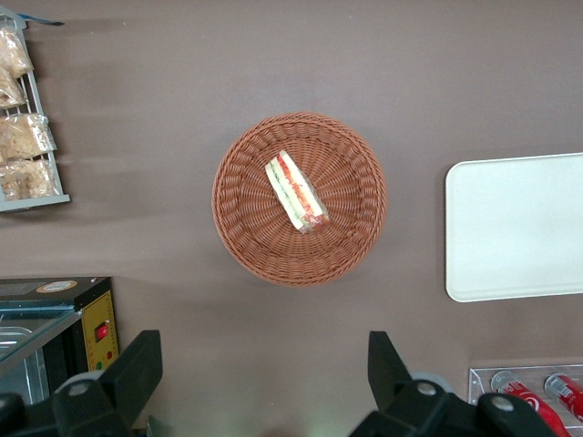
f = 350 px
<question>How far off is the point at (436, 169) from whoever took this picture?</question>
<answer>63.8 cm.</answer>
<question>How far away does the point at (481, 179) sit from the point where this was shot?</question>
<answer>63.9 cm.</answer>
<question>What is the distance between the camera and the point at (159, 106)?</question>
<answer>62.0 cm.</answer>
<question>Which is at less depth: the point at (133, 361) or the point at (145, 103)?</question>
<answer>The point at (133, 361).</answer>
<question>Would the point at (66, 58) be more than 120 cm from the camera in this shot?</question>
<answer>No.</answer>
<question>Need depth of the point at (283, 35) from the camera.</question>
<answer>60.1 cm.</answer>
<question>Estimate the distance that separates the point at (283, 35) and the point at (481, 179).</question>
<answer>43.5 cm.</answer>
